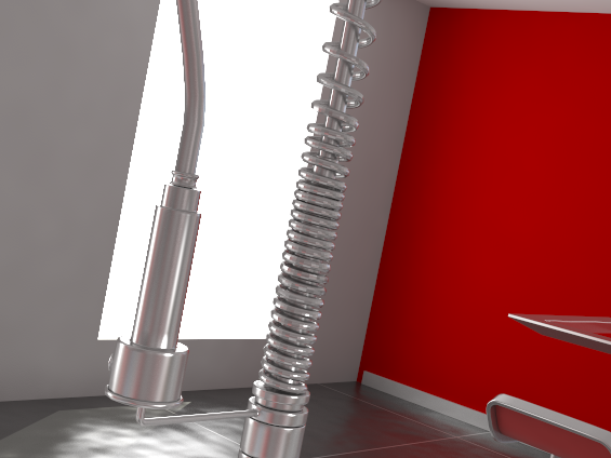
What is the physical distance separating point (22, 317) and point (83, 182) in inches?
27.8

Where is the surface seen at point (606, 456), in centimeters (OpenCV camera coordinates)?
(75, 57, 236)

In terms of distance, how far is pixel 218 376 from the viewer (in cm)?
562

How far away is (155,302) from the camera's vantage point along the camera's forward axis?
545 mm

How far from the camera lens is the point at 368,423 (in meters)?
5.47

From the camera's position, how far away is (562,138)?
5.70m

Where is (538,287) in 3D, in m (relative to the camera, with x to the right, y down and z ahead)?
(1.40, 0.35, 5.73)

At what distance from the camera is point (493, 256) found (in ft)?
19.5

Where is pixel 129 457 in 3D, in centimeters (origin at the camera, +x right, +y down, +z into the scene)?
(-75, 98, 413)

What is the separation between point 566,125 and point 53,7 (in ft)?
9.91

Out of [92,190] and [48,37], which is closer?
[48,37]

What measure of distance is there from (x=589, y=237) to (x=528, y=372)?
0.89 m

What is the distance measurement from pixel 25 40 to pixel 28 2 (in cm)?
17

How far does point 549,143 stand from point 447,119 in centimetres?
78

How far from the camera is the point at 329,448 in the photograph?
190 inches

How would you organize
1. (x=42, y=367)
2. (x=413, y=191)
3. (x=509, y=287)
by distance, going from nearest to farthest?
(x=42, y=367), (x=509, y=287), (x=413, y=191)

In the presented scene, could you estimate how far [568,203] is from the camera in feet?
18.5

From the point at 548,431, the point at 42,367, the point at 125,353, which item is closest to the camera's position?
the point at 125,353

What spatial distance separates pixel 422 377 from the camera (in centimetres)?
623

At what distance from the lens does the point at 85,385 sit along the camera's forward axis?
4.94 metres

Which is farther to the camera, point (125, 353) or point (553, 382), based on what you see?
point (553, 382)

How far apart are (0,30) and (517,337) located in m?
3.41

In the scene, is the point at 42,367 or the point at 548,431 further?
the point at 42,367
